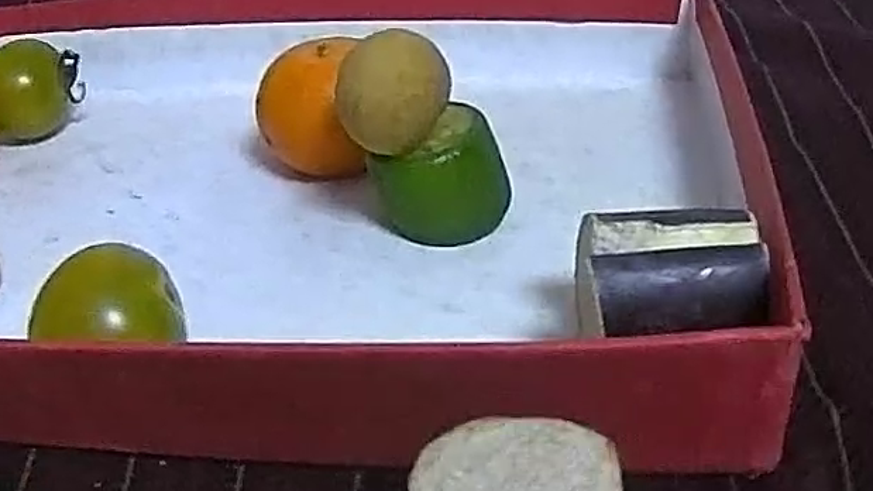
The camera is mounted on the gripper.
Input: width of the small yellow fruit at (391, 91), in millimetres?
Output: 26 mm
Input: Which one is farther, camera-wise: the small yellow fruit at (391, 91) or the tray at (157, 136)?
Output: the tray
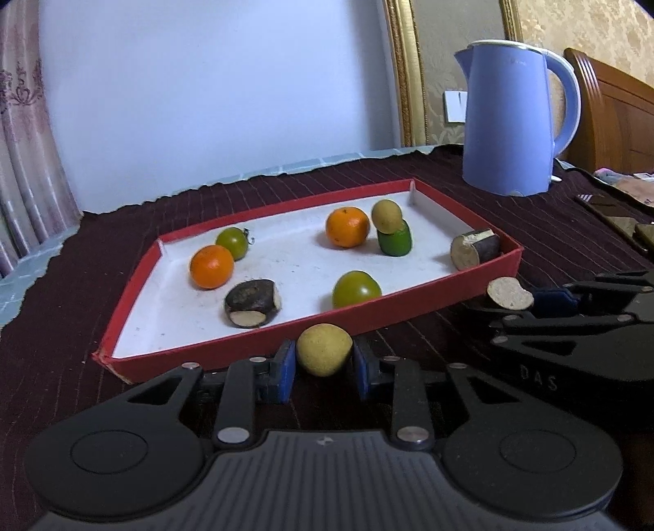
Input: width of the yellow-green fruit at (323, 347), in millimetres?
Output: 25 mm
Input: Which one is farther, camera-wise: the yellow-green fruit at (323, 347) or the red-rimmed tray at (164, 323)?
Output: the red-rimmed tray
